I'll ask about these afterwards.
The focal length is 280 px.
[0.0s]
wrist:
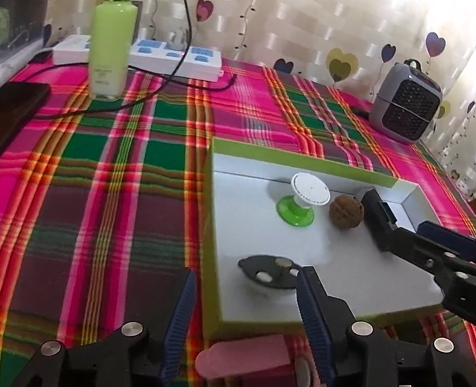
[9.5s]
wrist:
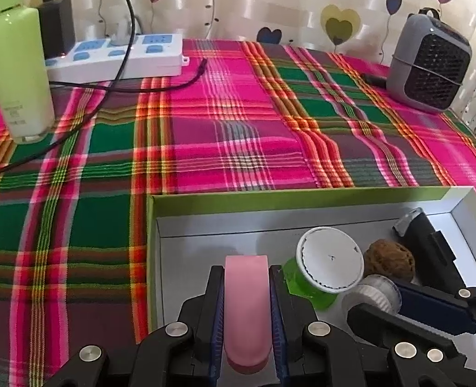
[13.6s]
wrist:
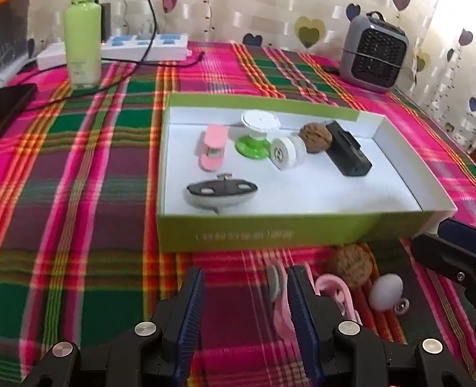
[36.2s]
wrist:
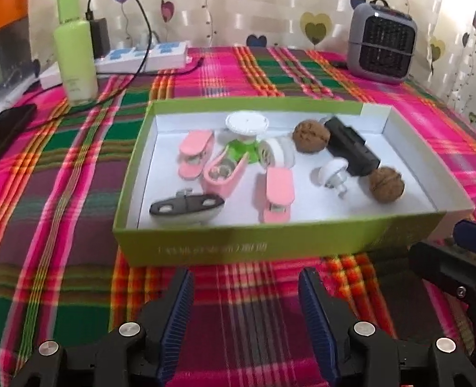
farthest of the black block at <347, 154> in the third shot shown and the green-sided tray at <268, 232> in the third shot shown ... black block
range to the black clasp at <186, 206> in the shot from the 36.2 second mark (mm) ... 164
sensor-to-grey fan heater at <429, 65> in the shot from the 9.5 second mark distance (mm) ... 270
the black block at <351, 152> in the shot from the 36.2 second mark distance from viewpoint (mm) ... 217
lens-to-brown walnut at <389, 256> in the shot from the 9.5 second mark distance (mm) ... 135
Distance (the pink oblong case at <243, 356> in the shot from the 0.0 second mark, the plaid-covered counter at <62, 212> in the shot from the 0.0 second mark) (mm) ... 154
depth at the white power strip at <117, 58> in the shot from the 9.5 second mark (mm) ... 244
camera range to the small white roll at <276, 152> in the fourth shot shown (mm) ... 202
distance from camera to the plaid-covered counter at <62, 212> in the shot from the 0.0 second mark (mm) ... 174
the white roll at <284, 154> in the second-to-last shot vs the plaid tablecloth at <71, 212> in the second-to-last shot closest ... plaid tablecloth
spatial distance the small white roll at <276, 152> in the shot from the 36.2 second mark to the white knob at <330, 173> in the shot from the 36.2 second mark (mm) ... 42
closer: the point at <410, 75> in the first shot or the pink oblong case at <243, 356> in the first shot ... pink oblong case at <243, 356> in the first shot
